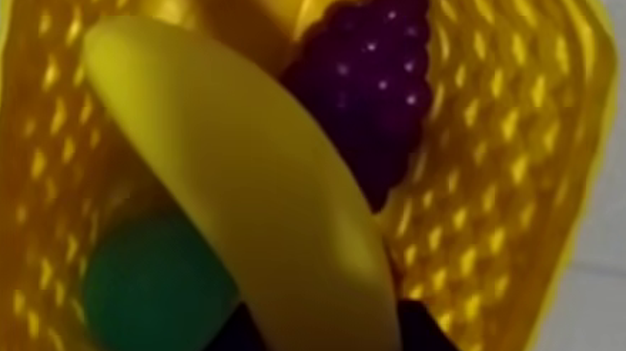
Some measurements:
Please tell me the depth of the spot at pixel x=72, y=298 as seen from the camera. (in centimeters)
Its depth is about 19 cm.
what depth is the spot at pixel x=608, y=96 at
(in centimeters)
Looks like 16 cm.
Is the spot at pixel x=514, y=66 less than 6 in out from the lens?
nope
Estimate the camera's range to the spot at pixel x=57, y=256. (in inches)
7 in.
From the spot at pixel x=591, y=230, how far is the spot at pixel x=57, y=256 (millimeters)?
273 mm
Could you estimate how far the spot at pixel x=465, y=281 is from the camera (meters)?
Roughly 0.22 m.
